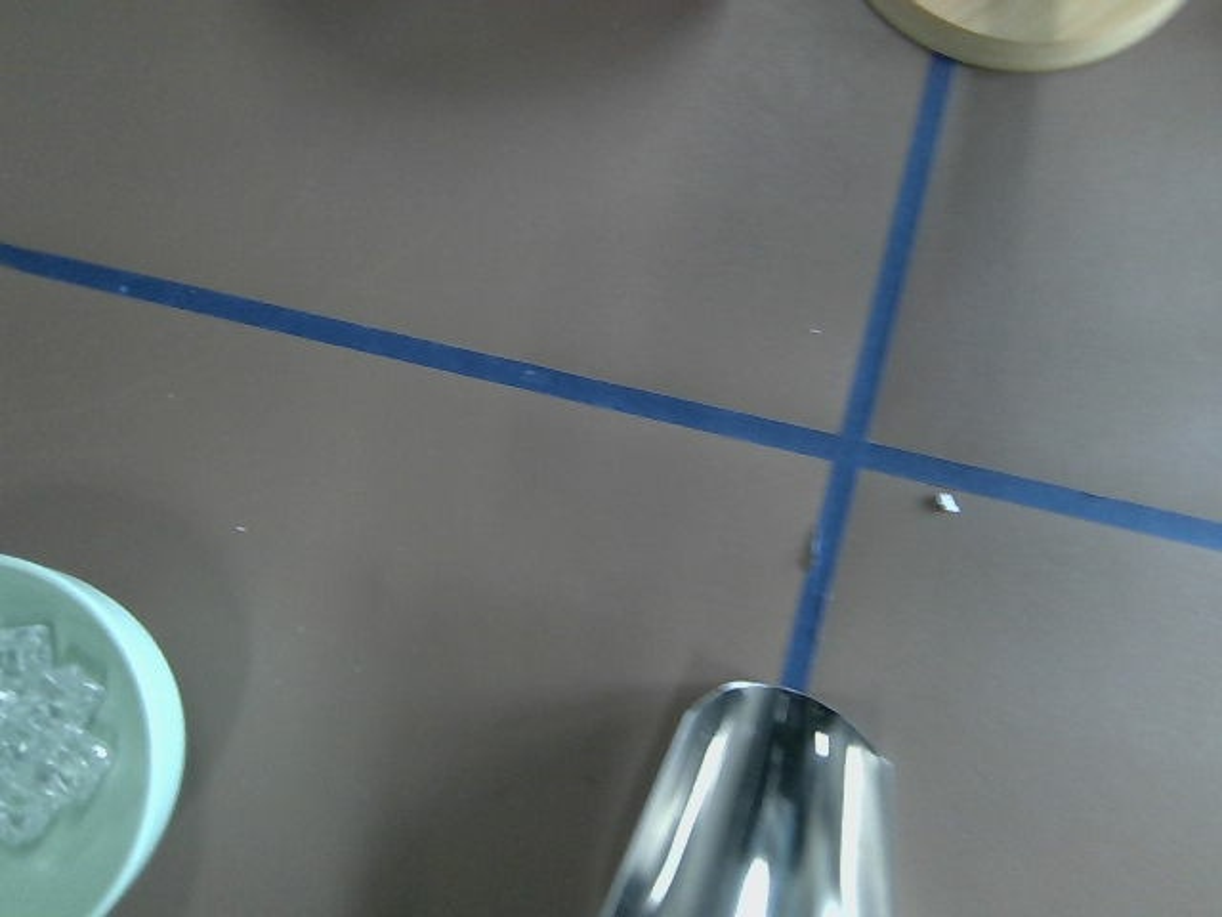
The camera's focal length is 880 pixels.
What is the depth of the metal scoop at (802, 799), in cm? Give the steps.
True size ≈ 9.0 cm
Edge pixels: (648, 799), (888, 799)
Size in the image = 888 − 648 = 240 px
Distance = focal length × true size / size in the image = 880 × 9.0 / 240 = 33.0 cm
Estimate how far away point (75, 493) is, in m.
0.346
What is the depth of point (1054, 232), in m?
0.342
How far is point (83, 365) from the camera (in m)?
0.352
